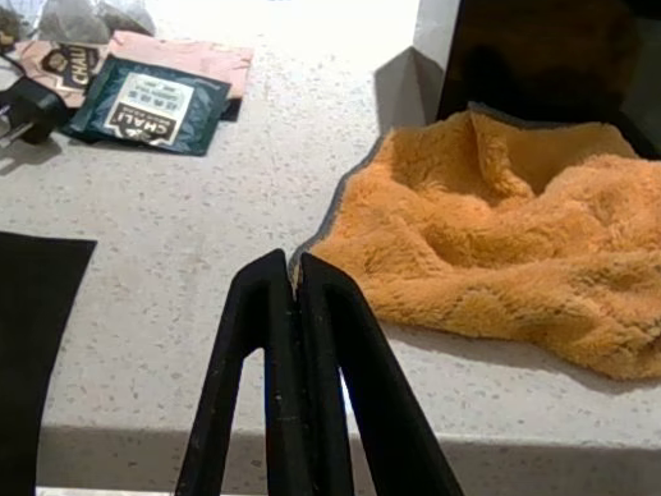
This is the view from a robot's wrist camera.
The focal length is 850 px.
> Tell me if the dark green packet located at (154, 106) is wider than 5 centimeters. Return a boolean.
True
